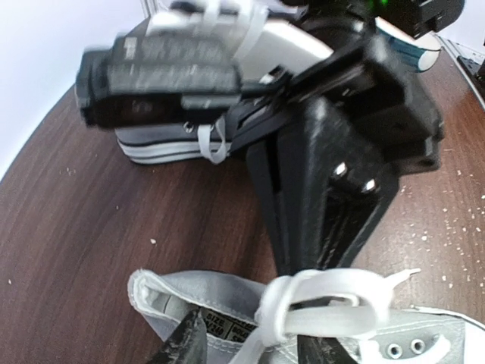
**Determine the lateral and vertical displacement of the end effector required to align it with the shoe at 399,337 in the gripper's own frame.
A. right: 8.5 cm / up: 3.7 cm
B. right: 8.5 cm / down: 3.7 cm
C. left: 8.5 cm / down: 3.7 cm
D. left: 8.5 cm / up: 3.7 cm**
B.

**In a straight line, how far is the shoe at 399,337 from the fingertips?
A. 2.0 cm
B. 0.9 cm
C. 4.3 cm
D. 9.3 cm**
D.

